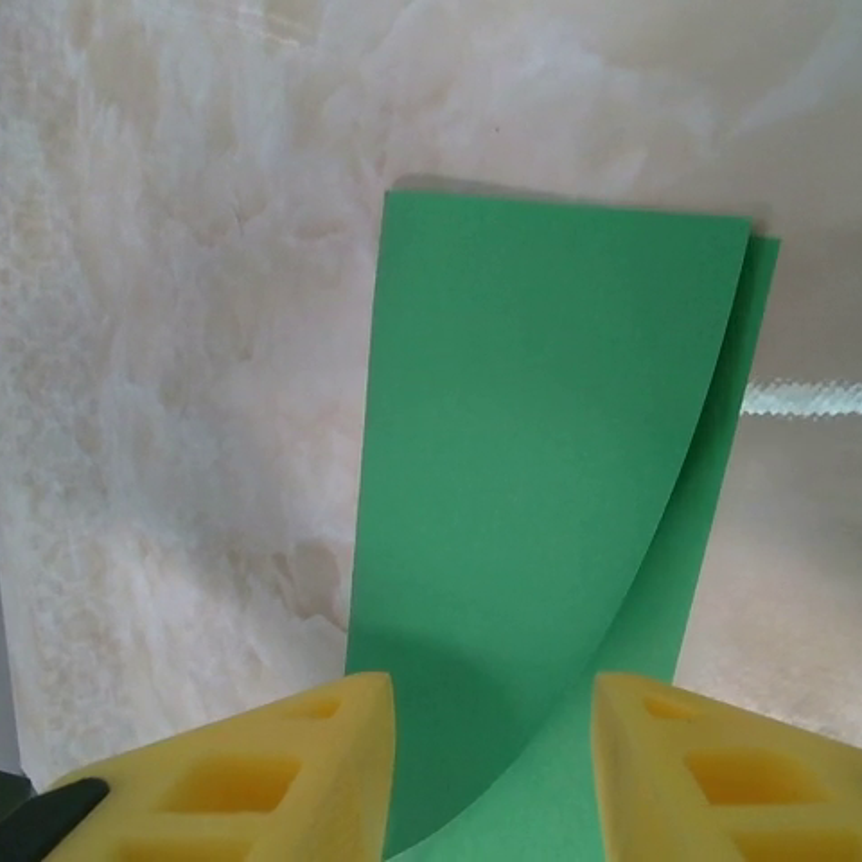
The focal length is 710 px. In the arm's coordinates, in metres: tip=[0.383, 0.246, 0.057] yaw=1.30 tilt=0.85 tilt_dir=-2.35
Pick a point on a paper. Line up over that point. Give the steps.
Paper: pixel (552, 336)
Where the gripper would land: (683, 618)
Error right in the image ≈ -0.028 m
Error up in the image ≈ 0.052 m
Image right, in the arm's axes = (cos(yaw), sin(yaw)) = (cos(1.30), sin(1.30)) = (0.267, 0.964)
Image up, in the arm's axes = (-sin(yaw), cos(yaw)) = (-0.964, 0.267)
Move = error right × image right + error up × image up = -0.028 × (0.267, 0.964) + 0.052 × (-0.964, 0.267) = (-0.058, -0.013) m
New position = tip + move = (0.383, 0.246) + (-0.058, -0.013) = (0.325, 0.233) m
Length of the move = √((-0.058)² + (-0.013)²) = 0.059 m
Lined up to begin with (within 0.02 m)? 0.059 ≥ 0.02, so no
